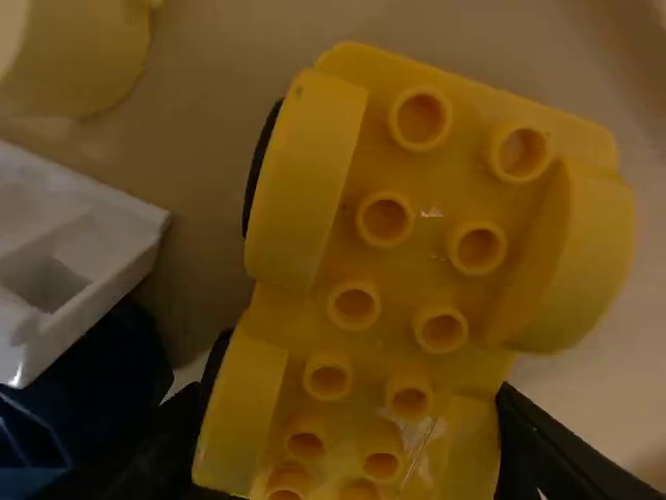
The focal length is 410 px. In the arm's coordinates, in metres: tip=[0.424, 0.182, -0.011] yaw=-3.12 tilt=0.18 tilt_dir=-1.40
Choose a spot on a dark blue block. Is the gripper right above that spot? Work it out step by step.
Dark blue block: at (90, 391)
Spot straight below the gripper: (344, 401)
Offset right in the image ≈ -0.047 m
Offset up in the image ≈ 0.014 m
Image right, in the arm's axes = (cos(yaw), sin(yaw)) = (cos(-3.12), sin(-3.12)) = (-1.000, -0.022)
Image up, in the arm's axes = (-sin(yaw), cos(yaw)) = (0.022, -1.000)
Move = offset right × image right + offset up × image up = -0.047 × (-1.000, -0.022) + 0.014 × (0.022, -1.000) = (0.047, -0.013) m
Target = tip + move = (0.424, 0.182) + (0.047, -0.013) = (0.471, 0.169) m
Distance to move = √(0.047² + (-0.013)²) = 0.049 m
Lined up (within 0.02 m)? 0.049 ≥ 0.02, so no
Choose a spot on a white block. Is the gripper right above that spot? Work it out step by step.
White block: at (78, 255)
Spot straight below the gripper: (344, 401)
Offset right in the image ≈ -0.048 m
Offset up in the image ≈ 0.039 m
Image right, in the arm's axes = (cos(yaw), sin(yaw)) = (cos(-3.12), sin(-3.12)) = (-1.000, -0.022)
Image up, in the arm's axes = (-sin(yaw), cos(yaw)) = (0.022, -1.000)
Move = offset right × image right + offset up × image up = -0.048 × (-1.000, -0.022) + 0.039 × (0.022, -1.000) = (0.049, -0.038) m
Target = tip + move = (0.424, 0.182) + (0.049, -0.038) = (0.473, 0.144) m
Distance to move = √(0.049² + (-0.038)²) = 0.062 m
Lined up (within 0.02 m)? 0.062 ≥ 0.02, so no
